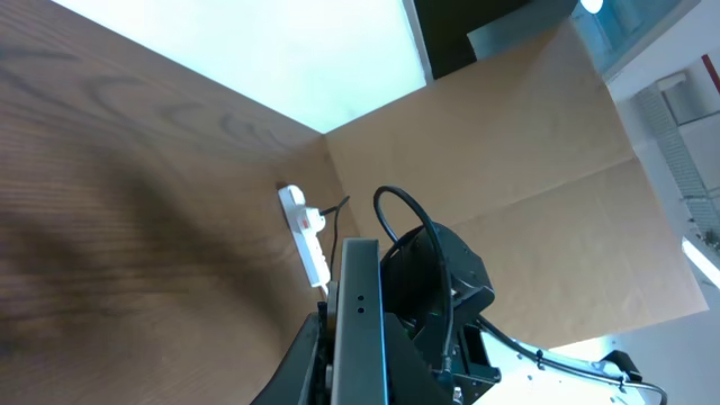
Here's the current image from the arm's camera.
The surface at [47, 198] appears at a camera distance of 31.8 centimeters.
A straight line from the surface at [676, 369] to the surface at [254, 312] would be 346.0 centimeters long.
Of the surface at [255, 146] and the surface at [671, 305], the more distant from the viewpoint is the surface at [671, 305].
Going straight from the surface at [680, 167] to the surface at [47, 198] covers 365.6 centimeters.
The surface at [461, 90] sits 103.2 centimeters from the camera.
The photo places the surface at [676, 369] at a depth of 268.5 centimeters.
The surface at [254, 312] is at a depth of 53.1 centimeters.
